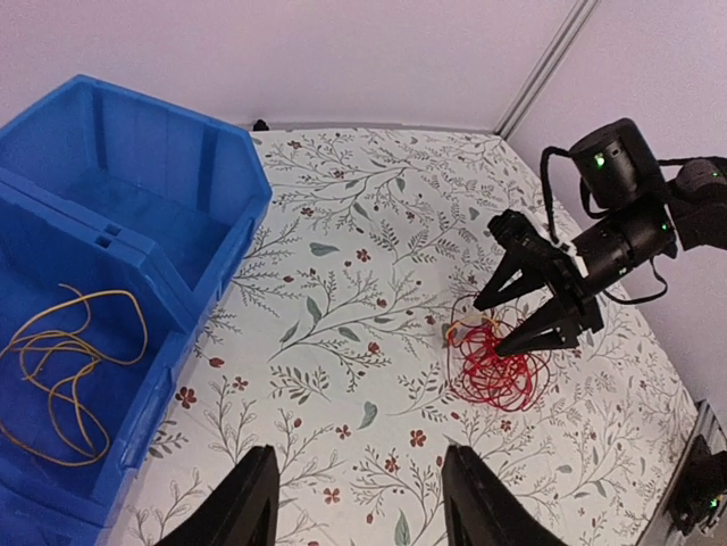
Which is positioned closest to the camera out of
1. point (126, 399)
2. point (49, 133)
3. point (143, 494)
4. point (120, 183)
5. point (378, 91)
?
point (143, 494)

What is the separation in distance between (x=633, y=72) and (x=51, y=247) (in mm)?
878

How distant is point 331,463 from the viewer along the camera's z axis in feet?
0.915

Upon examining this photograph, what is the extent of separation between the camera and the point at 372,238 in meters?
0.443

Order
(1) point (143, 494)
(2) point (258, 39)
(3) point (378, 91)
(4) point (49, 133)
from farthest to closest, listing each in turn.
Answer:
1. (3) point (378, 91)
2. (2) point (258, 39)
3. (4) point (49, 133)
4. (1) point (143, 494)

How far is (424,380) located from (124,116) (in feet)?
1.258

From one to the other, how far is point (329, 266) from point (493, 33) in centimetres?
51.7

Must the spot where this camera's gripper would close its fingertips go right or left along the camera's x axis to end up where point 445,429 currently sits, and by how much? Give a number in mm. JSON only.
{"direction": "right", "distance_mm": 79}

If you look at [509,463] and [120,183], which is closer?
[509,463]

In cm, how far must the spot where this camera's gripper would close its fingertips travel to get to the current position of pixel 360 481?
21.9

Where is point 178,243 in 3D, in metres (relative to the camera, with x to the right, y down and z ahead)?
(-0.175, -0.023, 0.346)

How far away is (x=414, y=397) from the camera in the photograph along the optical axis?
34.0 cm

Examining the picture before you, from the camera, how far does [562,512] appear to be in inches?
12.12

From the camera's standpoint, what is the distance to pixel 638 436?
0.405 meters

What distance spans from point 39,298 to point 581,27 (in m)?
0.954

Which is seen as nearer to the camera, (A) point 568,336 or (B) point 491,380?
(A) point 568,336

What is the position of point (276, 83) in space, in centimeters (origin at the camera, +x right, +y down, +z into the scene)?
(-11.5, -25.4, 48.6)

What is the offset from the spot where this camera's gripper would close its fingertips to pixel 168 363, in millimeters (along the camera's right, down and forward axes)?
(-126, 11, 135)

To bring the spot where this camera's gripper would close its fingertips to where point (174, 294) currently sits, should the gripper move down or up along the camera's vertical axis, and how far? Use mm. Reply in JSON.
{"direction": "up", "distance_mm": 35}

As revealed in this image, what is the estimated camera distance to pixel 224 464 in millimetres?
250

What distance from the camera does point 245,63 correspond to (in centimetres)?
43.6

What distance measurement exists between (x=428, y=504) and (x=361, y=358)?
0.144 m

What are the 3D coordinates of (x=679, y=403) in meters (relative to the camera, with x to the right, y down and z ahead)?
(0.552, 0.233, 0.481)

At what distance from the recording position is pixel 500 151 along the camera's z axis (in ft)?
2.375

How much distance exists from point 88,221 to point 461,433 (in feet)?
1.149

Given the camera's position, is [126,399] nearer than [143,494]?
No

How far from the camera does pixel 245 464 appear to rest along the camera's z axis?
0.261ft
